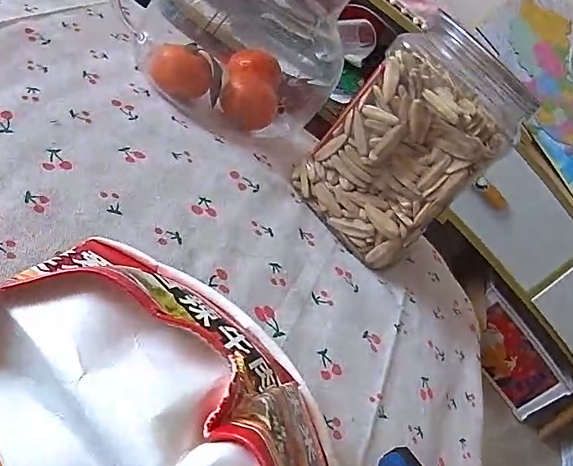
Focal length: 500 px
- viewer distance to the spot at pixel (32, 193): 7 in
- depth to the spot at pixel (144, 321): 4 in
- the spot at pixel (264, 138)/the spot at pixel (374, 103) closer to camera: the spot at pixel (374, 103)
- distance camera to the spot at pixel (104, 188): 9 in
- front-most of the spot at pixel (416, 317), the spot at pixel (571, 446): the spot at pixel (416, 317)
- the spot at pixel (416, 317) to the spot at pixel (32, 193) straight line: 9 in
